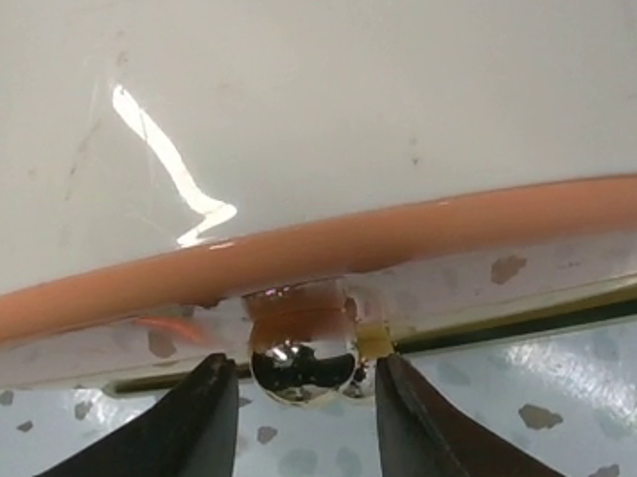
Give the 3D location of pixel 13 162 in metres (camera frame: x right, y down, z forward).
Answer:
(-0.052, -0.013, 0.121)

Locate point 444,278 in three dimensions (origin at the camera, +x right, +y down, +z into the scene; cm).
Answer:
(2.3, 0.8, 13.1)

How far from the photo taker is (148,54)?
4.50 inches

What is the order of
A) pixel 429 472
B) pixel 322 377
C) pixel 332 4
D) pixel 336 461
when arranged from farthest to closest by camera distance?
pixel 336 461, pixel 322 377, pixel 332 4, pixel 429 472

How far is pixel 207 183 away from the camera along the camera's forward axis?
4.20 inches

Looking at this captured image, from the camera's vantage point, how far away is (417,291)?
0.14 metres

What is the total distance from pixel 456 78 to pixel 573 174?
22mm

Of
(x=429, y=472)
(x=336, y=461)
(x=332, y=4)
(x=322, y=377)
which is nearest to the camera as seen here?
(x=429, y=472)

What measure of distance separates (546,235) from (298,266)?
0.125ft

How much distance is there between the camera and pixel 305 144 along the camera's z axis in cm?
10.5

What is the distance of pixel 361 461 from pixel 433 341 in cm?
12.1

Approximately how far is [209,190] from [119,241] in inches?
0.65

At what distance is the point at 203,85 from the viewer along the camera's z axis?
110 mm

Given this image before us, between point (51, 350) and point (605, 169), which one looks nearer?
point (605, 169)

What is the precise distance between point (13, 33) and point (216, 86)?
4.3 cm

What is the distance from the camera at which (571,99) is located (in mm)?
107

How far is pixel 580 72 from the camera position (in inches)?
4.30

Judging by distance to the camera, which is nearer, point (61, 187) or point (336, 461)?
point (61, 187)

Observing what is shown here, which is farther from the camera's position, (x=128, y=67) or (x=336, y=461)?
(x=336, y=461)

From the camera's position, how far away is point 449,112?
4.11 inches

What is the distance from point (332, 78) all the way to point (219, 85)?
1.8cm

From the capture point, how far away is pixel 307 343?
0.14 meters

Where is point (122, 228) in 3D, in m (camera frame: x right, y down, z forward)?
(-0.030, -0.001, 0.110)
